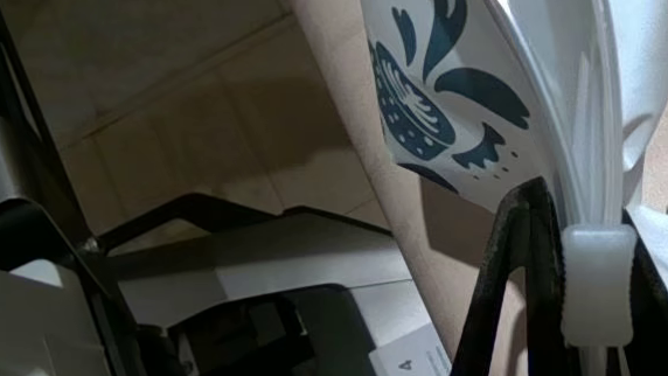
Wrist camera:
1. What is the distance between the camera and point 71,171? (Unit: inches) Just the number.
50.3
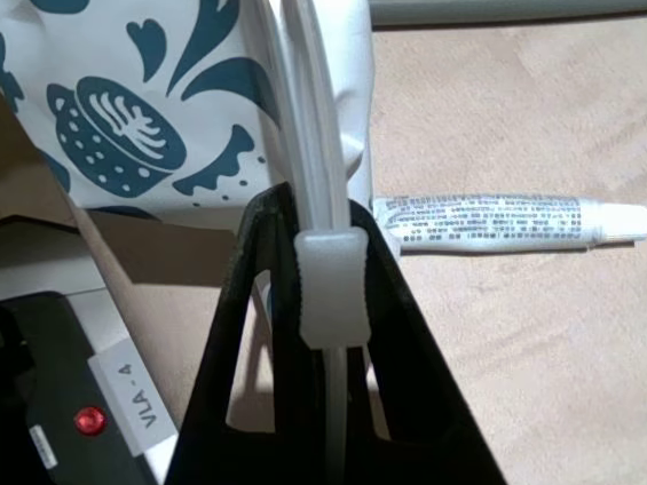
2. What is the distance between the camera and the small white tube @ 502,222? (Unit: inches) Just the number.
7.7
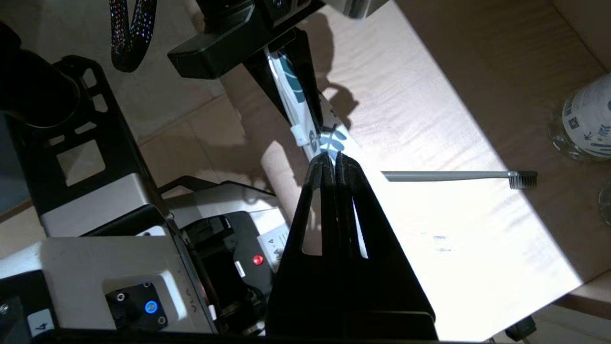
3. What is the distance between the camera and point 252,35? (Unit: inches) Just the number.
6.1
